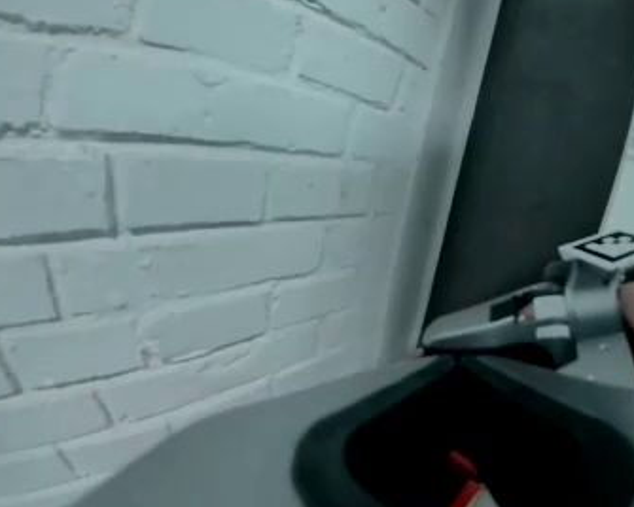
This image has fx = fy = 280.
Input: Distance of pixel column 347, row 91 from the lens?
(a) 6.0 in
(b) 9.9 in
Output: b
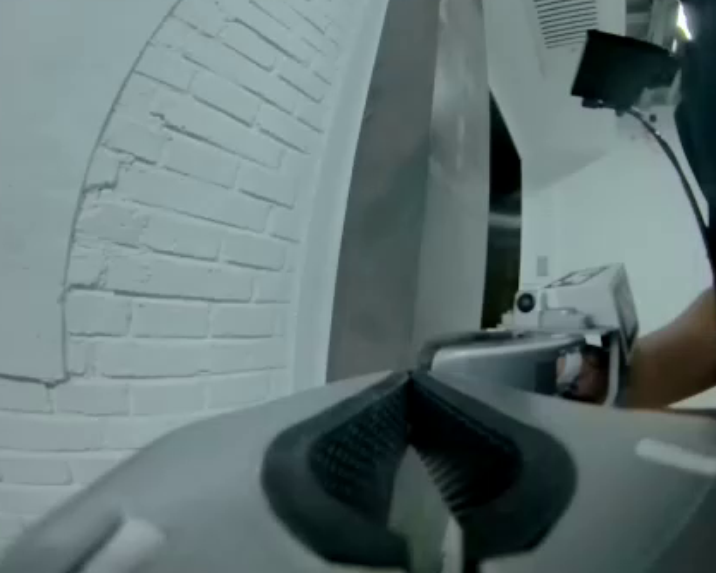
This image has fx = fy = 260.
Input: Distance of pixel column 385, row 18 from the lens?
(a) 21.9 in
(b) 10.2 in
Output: a
